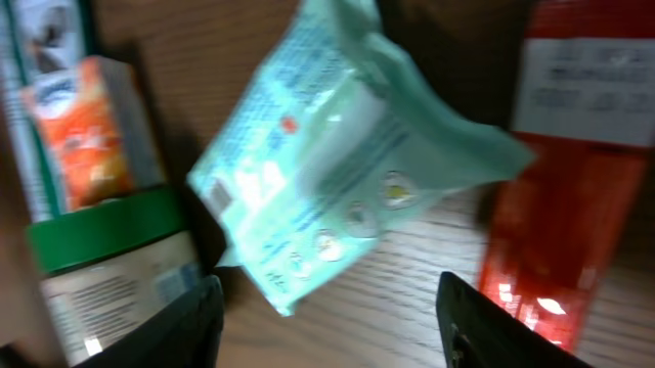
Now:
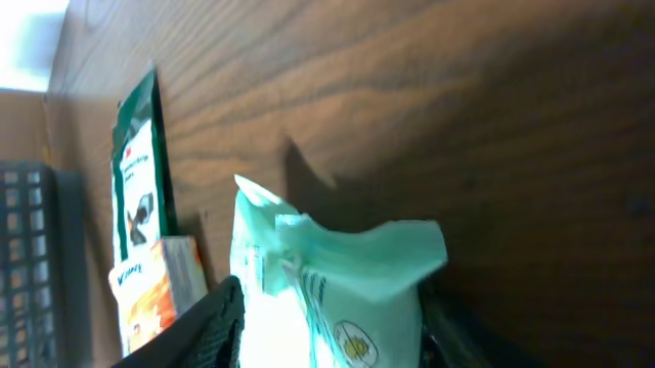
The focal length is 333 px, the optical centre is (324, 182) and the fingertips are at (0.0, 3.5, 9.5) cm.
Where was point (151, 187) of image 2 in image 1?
[67, 1]
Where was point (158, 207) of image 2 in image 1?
[76, 26]
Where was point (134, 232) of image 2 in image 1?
[40, 57]
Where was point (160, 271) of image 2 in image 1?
[96, 91]
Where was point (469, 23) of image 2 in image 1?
out of view
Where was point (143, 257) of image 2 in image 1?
[69, 74]
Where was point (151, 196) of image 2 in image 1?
[63, 12]
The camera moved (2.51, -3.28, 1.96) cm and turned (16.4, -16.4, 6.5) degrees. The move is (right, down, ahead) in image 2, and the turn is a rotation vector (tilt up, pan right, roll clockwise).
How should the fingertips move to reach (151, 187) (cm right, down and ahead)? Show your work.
In image 1: (67, 1)
Lens distortion: small
Corrected for the turn = (67, 1) rotated by (-16.4, 16.4, -6.5) degrees = (199, 146)
Disparity in x = 199 − 151 = 48 px
Pixels from centre = 199 − 324 = -125 px
Depth = (focal length × move right − pixels from centre × move ahead) ÷ disparity = (333 × 2.51 − (-125) × 1.96) ÷ 48 = (835.83 − (-245)) ÷ 48 = 1080.83 ÷ 48 = 22.5 cm
Right of the camera = (x − centre x) × depth ÷ focal length = (151 − 324) × 22.5 ÷ 333 = -11.7 cm
Down from the camera = (y − centre y) × depth ÷ focal length = (187 − 182) × 22.5 ÷ 333 = 0.3 cm
From the fingertips = (right, down, depth) − fingertips = (-11.7, 0.3, 22.5) − (0.0, 3.5, 9.5) = (-11.7, -3.2, 13.0) cm
Between the fingers? no
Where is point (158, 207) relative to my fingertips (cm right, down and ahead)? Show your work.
In image 1: (76, 26)
Lens distortion: small
Corrected for the turn = (76, 26) rotated by (-16.4, 16.4, -6.5) degrees = (205, 163)
Disparity in x = 205 − 158 = 47 px
Pixels from centre = 205 − 324 = -119 px
Depth = (focal length × move right − pixels from centre × move ahead) ÷ disparity = (333 × 2.51 − (-119) × 1.96) ÷ 47 = (835.83 − (-233.24)) ÷ 47 = 1069.07 ÷ 47 = 22.7 cm
Right of the camera = (x − centre x) × depth ÷ focal length = (158 − 324) × 22.7 ÷ 333 = -11.3 cm
Down from the camera = (y − centre y) × depth ÷ focal length = (207 − 182) × 22.7 ÷ 333 = 1.7 cm
From the fingertips = (right, down, depth) − fingertips = (-11.3, 1.7, 22.7) − (0.0, 3.5, 9.5) = (-11.3, -1.8, 13.2) cm
Between the fingers? no
